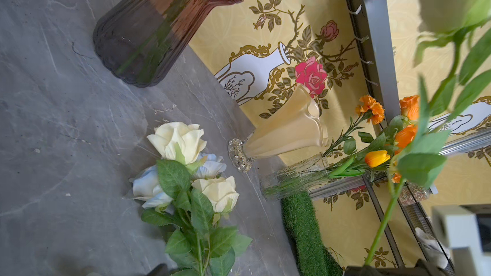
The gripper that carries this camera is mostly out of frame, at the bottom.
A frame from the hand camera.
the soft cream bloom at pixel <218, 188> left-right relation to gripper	left
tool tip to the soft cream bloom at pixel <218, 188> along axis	18.7 cm
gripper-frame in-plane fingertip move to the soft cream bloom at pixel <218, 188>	left by 6.5 cm, down by 7.4 cm
